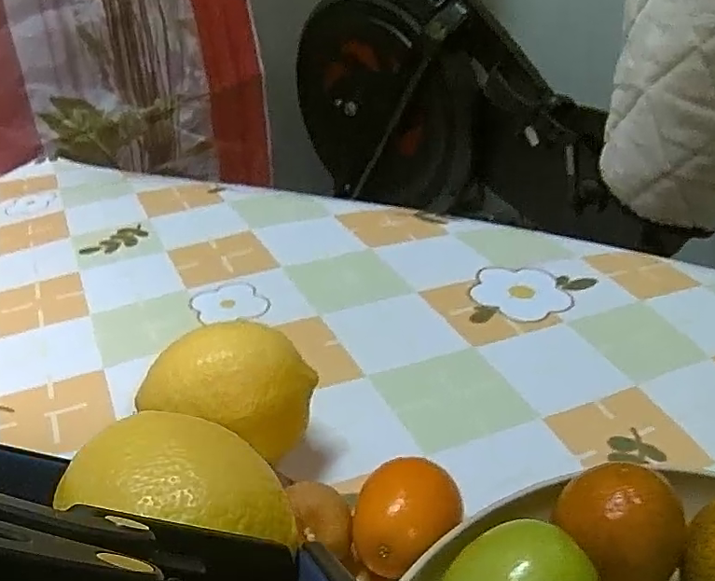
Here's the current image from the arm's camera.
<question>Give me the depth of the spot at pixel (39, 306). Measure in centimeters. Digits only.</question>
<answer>37.0</answer>
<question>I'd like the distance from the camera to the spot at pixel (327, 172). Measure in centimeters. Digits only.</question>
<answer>161.3</answer>
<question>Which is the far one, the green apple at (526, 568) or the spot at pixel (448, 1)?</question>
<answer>spot at pixel (448, 1)</answer>
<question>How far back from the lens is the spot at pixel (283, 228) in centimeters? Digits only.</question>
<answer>44.0</answer>
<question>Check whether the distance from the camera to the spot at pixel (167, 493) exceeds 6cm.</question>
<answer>Yes</answer>
